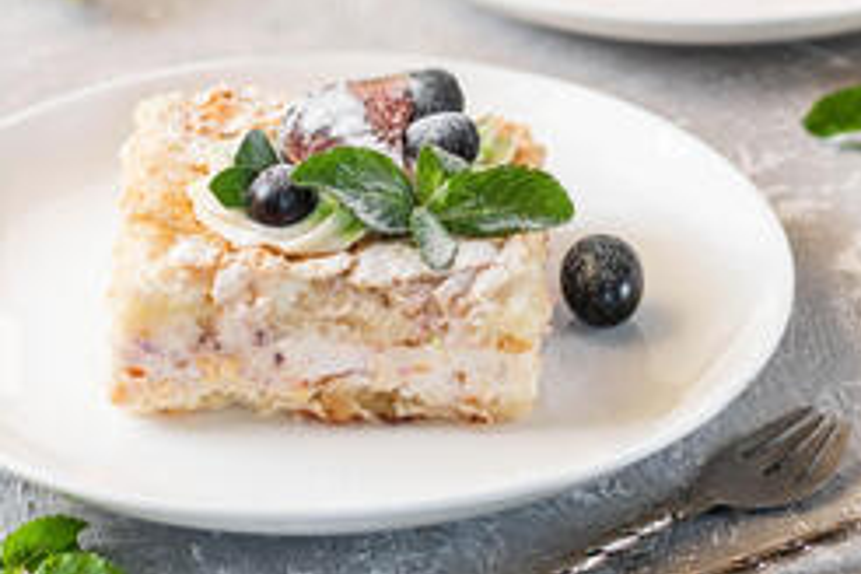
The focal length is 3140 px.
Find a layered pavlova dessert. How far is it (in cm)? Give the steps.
Pixel: (334, 253)
Edge pixels: (117, 257), (544, 253)
Span in the image = √((544 - 117)² + (257 - 253)²) = 427 px
Real span ≈ 9.0 cm
Depth = focal length × real span / span in the image = 3140 × 9.0 / 427 = 66.2 cm
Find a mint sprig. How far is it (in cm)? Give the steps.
Pixel: (407, 194)
Edge pixels: (215, 176), (572, 215)
Span in the image = √((572 - 215)² + (215 - 176)²) = 359 px
Real span ≈ 7.5 cm
Depth = focal length × real span / span in the image = 3140 × 7.5 / 359 = 65.6 cm
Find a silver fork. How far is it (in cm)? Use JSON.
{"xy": [708, 491], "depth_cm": 64.6}
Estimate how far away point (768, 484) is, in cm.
64.8
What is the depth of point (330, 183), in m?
0.660
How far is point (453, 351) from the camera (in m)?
0.656
